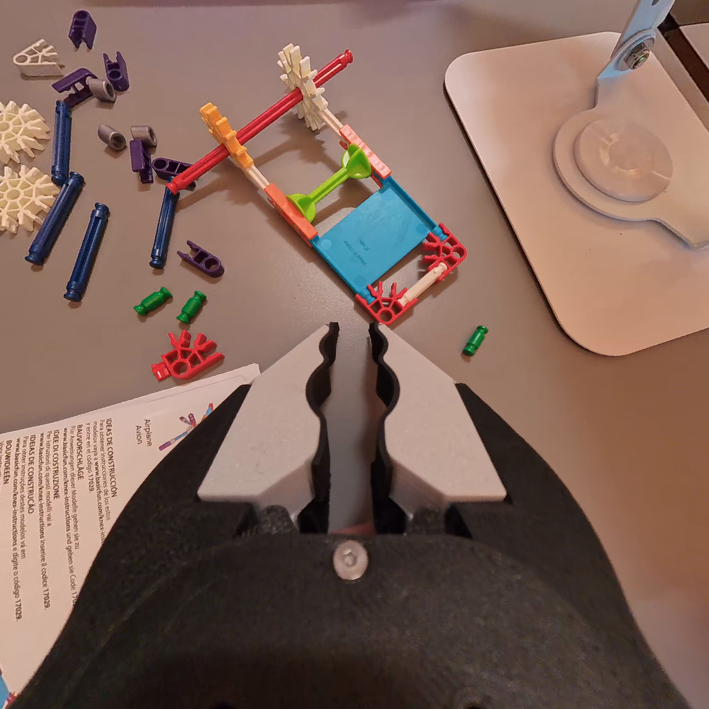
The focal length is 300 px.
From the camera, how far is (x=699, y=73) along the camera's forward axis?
22.7cm

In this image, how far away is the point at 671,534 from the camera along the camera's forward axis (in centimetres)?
14.4

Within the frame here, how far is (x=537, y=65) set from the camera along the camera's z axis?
212 mm

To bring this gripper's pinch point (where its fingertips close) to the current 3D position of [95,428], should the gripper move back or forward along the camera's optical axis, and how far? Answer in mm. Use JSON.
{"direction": "back", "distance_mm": 18}

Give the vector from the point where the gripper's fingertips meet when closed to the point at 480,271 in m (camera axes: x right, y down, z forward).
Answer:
(0.073, -0.033, 0.020)

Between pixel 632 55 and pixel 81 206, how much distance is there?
0.347 metres

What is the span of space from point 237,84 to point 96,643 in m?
0.266

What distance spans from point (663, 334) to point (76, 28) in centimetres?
39.7

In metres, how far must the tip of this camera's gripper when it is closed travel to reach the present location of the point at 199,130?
0.158

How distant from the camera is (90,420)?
136 millimetres

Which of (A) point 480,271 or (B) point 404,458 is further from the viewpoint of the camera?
(A) point 480,271

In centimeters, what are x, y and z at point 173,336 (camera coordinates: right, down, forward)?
(-8.9, -0.9, 14.6)

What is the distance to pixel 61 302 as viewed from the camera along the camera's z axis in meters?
0.150

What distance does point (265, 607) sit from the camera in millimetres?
44

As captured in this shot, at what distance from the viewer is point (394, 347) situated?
0.112 meters

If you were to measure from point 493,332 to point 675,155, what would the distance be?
0.607 ft

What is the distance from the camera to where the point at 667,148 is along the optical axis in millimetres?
190

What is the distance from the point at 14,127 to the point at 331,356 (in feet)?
0.730

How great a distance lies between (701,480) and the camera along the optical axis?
152 millimetres

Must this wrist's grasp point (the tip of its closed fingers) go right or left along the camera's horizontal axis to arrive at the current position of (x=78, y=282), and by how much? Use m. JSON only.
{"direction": "left", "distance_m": 0.139}

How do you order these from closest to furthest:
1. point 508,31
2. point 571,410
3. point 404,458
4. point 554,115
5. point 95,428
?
point 404,458 < point 95,428 < point 571,410 < point 554,115 < point 508,31

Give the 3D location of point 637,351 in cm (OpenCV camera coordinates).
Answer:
(15.7, -0.2, 16.5)

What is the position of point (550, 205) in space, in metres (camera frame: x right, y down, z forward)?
(0.121, -0.091, 0.183)

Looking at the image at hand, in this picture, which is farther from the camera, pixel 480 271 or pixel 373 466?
pixel 480 271

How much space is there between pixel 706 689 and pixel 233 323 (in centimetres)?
27.1

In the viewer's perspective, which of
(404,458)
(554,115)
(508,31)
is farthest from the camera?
(508,31)

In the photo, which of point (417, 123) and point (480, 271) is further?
point (417, 123)
